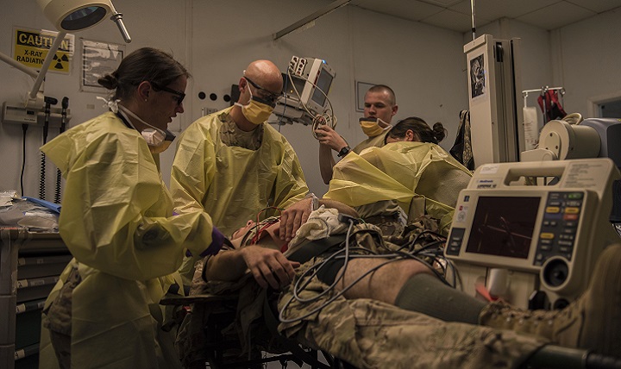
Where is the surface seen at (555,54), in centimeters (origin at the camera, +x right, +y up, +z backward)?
(264, 140, -555)

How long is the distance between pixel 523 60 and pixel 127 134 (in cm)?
481

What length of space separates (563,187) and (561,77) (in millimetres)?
5026

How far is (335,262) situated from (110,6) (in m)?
1.43

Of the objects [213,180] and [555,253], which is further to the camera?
[213,180]

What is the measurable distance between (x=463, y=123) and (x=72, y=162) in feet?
5.47

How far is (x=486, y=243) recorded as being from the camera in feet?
3.92

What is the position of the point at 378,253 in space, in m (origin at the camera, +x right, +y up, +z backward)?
(0.19, -0.20, -1.47)

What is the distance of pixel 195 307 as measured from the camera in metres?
1.73

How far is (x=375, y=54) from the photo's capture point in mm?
4715

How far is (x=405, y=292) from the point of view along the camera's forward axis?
1.18 metres

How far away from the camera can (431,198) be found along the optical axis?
2.31m

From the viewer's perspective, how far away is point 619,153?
73.7 inches

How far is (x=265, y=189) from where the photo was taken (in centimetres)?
271

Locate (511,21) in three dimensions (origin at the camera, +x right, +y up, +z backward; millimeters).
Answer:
(2025, 1635, -5184)

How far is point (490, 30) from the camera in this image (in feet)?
17.2

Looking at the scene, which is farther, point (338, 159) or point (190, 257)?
point (338, 159)

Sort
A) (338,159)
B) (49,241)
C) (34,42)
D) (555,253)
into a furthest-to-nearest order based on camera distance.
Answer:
(338,159), (34,42), (49,241), (555,253)

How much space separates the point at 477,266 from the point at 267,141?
5.73 feet

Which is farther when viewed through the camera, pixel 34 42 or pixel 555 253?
pixel 34 42

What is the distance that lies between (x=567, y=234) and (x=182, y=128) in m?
3.03

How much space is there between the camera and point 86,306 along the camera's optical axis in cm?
156

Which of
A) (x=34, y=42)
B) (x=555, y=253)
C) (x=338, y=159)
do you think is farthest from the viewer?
(x=338, y=159)
